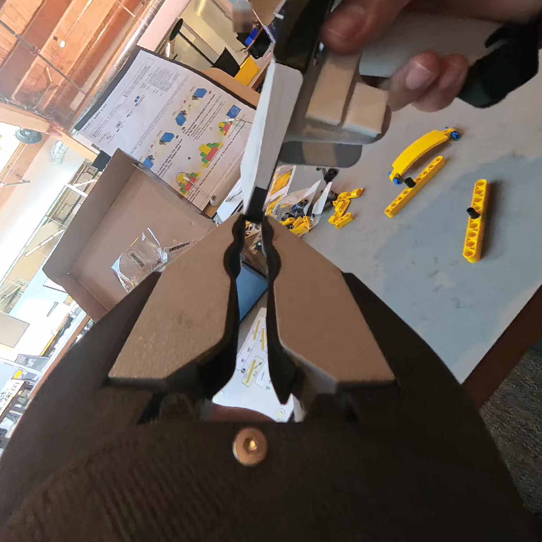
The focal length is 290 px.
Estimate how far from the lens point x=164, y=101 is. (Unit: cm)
It's about 65.3 centimeters away.
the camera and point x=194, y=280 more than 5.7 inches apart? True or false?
false
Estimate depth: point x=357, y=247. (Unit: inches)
Somewhere near 12.4 inches.
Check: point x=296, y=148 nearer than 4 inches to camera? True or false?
false
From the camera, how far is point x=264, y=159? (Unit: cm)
Depth: 12.4 centimeters.
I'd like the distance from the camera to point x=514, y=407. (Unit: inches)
It's roughly 28.5 inches from the lens.
